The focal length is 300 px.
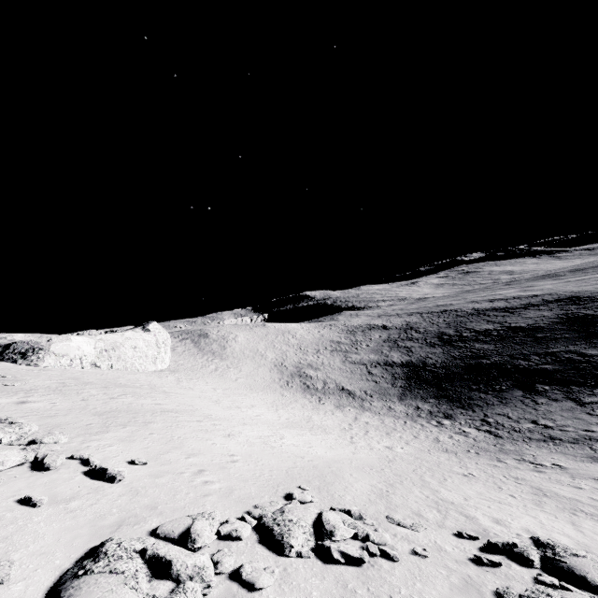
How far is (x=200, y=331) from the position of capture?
76.8m

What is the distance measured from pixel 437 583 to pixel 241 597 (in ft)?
16.7

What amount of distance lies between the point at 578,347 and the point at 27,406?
61.5 metres

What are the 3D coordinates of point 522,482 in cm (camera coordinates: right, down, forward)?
(1312, 1077, 1753)

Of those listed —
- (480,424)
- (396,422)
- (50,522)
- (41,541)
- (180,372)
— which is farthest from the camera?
(180,372)

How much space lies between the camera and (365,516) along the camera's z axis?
11.2 meters

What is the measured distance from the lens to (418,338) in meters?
68.9

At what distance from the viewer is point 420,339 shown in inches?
2677

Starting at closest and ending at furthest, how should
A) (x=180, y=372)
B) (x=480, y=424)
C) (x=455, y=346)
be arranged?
(x=480, y=424) < (x=180, y=372) < (x=455, y=346)

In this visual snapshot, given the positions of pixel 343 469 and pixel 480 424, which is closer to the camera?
pixel 343 469

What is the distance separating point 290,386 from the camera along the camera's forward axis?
51188mm

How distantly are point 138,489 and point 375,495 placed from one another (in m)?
10.1

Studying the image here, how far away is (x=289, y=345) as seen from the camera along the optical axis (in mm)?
72938

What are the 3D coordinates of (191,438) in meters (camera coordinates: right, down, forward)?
(-6.15, 7.96, 17.03)

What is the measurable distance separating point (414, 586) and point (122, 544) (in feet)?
23.8

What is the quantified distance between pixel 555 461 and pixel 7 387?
38707 millimetres

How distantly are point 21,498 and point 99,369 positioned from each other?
110ft

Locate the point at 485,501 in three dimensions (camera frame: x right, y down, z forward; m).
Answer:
(9.07, 9.84, 14.55)

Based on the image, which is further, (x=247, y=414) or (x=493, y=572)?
(x=247, y=414)

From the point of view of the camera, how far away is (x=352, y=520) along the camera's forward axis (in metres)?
10.5

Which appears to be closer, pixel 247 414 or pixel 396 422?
pixel 247 414

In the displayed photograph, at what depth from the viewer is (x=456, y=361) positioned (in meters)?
52.3

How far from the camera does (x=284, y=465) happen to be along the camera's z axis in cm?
1609
